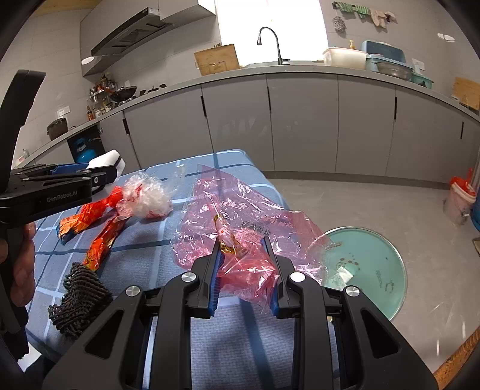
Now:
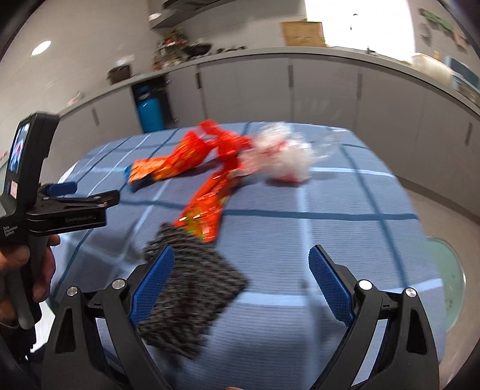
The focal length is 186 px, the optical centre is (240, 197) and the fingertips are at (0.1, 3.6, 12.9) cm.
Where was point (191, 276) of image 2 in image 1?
[81, 291]
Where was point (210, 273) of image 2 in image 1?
[90, 289]
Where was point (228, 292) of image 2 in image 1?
[98, 300]
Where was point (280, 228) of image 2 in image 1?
[141, 256]
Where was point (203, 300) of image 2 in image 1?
[85, 305]
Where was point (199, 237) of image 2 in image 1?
[91, 269]
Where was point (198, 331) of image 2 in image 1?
[83, 323]
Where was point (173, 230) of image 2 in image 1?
[78, 266]
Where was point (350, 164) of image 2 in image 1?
[217, 187]
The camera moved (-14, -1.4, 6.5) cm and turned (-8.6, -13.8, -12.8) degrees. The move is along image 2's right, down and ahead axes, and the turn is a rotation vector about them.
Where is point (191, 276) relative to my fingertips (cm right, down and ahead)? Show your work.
Match in image 1: (81, 291)
Lens distortion: too large to triangulate
Depth ≈ 14.2 cm
Right of the camera ≈ -4.2 cm
Down from the camera ≈ 6.6 cm
From the fingertips = (right, down, depth) − fingertips = (-4.2, 6.6, 14.2) − (0.1, 3.6, 12.9) = (-4.3, 3.0, 1.3) cm
Would closing now pinch that exact spot? no
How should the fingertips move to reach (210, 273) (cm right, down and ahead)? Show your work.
Match in image 1: (90, 289)
Lens distortion: too large to triangulate
Depth ≈ 14.4 cm
Right of the camera ≈ -2.5 cm
Down from the camera ≈ 6.3 cm
From the fingertips = (right, down, depth) − fingertips = (-2.5, 6.3, 14.4) − (0.1, 3.6, 12.9) = (-2.6, 2.7, 1.5) cm
Would closing now pinch that exact spot? no
